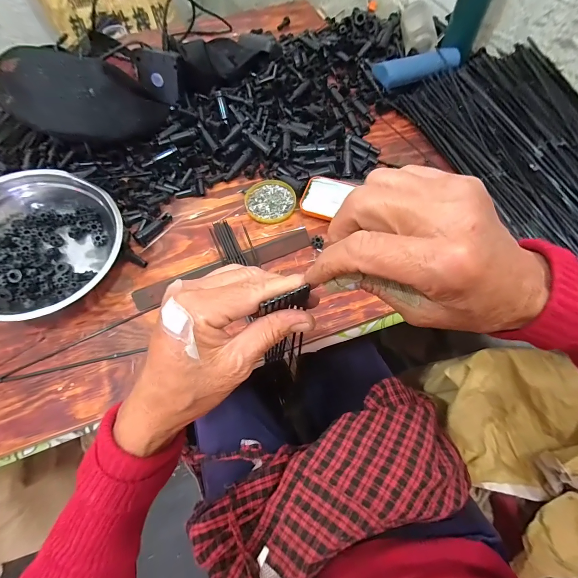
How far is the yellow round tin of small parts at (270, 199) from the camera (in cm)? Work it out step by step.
Edges: (244, 201), (296, 201)
Real size: about 8.7 cm
Apparent size = 296 - 244 = 52 px
Focal length: about 300 px
Distance = focal length * real size / apparent size = 300 * 8.7 / 52 = 50.2 cm
